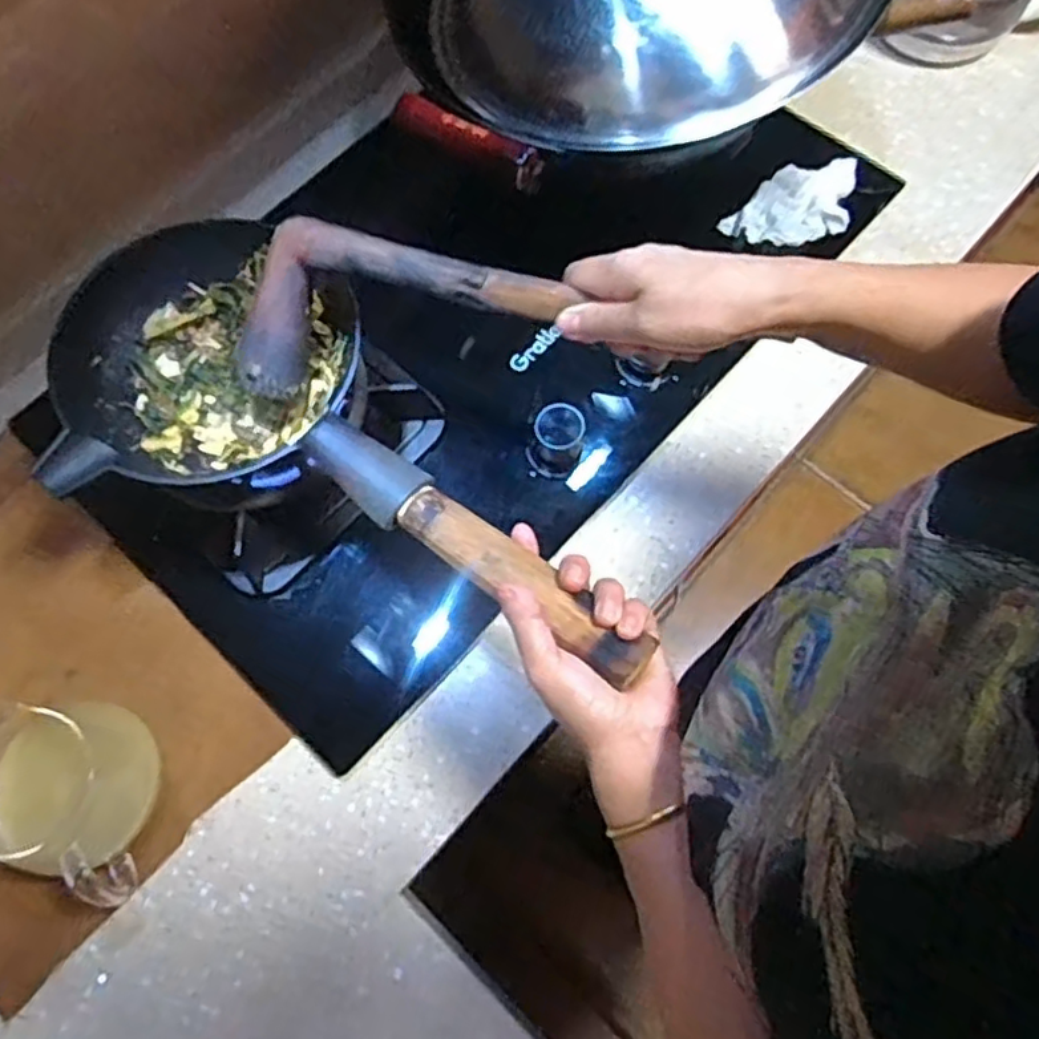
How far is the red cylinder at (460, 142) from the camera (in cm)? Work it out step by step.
Edge pixels: (398, 101), (541, 177)
Physical size ≈ 11.7 cm
Size in pixels = √((541 − 398)² + (177 − 101)²) = 162 px
Focal length ≈ 790 px
Depth = focal length × physical size ÷ size in pixels = 790 × 11.7 ÷ 162 = 57.1 cm
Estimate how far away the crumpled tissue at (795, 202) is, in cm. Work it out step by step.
Edge pixels: (716, 229), (849, 212)
Physical size ≈ 12.9 cm
Size in pixels = √((849 − 716)² + (229 − 212)²) = 134 px
Depth = focal length × physical size ÷ size in pixels = 790 × 12.9 ÷ 134 = 76.1 cm
